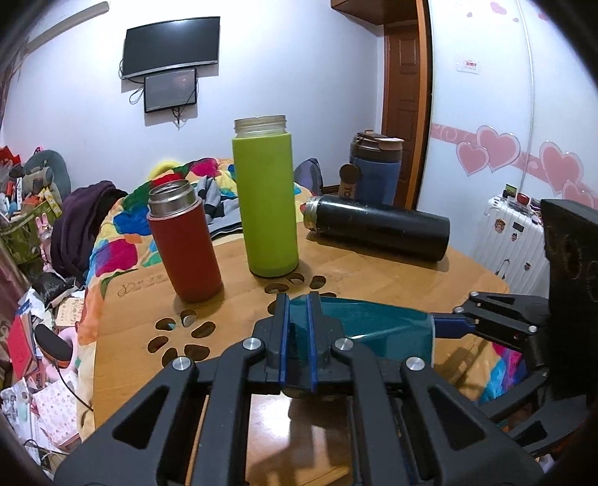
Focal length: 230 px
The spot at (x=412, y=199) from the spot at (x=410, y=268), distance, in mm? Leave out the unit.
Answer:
1419
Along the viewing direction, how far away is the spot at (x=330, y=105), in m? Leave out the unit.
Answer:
1.929
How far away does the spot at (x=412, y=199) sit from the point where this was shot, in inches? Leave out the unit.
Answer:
58.7
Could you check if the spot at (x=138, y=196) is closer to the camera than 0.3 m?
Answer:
No.
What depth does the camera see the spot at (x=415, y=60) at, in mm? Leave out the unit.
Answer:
1519
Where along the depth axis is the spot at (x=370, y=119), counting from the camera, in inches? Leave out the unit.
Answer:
87.6
